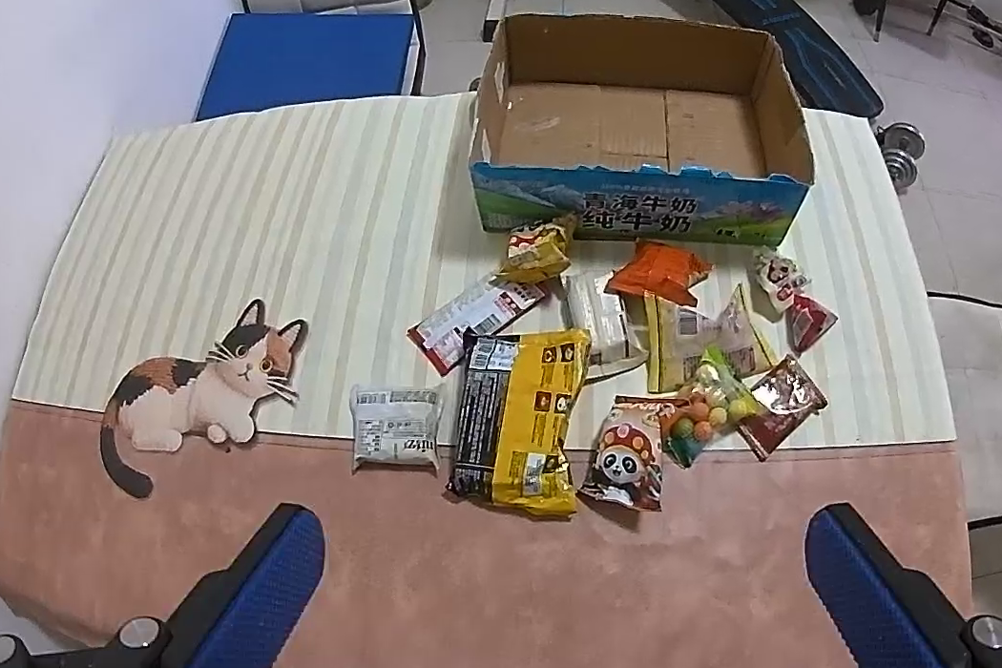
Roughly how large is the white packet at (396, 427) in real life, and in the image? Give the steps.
Real size ≈ 7.1 cm
Edge pixels: (396, 389), (396, 465)
Apparent size = 465 - 389 = 76 px
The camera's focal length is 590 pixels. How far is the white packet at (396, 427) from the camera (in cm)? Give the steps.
Depth = focal length · real size / apparent size = 590 · 7.1 / 76 = 55.1 cm
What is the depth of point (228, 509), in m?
0.489
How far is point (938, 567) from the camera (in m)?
0.463
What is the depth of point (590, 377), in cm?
54.0
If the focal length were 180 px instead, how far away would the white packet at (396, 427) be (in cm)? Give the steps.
Depth = focal length · real size / apparent size = 180 · 7.1 / 76 = 16.8 cm
